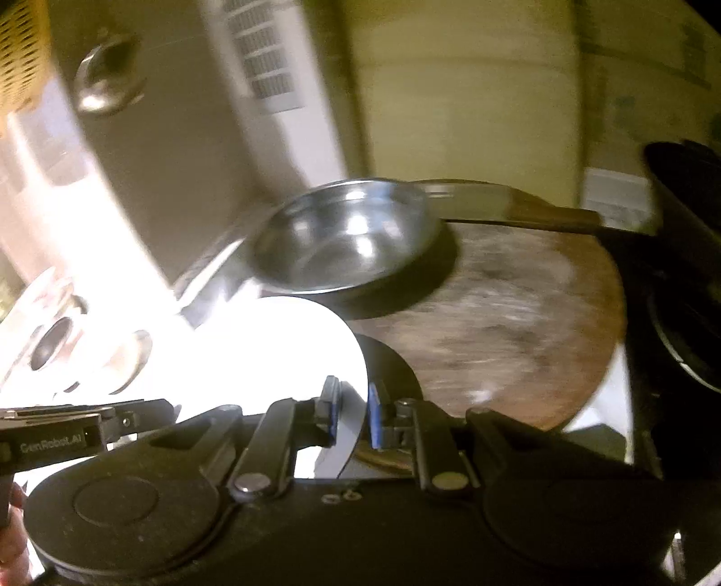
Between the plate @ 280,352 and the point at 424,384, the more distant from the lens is the point at 424,384.
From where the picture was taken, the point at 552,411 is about 186 mm away.
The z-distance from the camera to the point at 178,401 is 177 mm.
